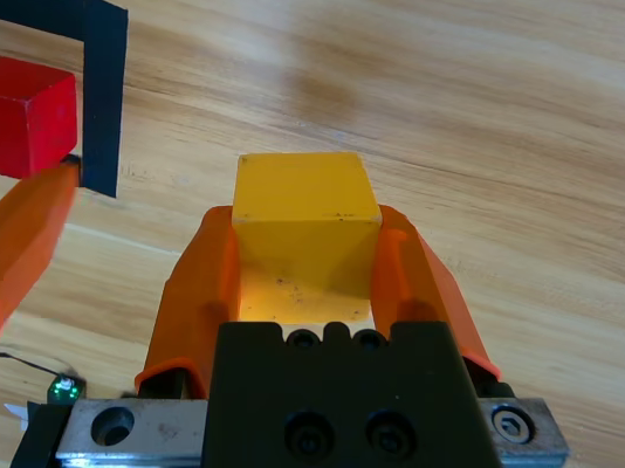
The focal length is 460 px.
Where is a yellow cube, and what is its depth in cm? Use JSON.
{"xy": [302, 228], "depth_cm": 12.8}
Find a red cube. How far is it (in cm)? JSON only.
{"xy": [7, 116], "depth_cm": 18.9}
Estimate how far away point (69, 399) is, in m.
0.339
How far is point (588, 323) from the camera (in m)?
0.261
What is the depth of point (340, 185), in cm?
13.9
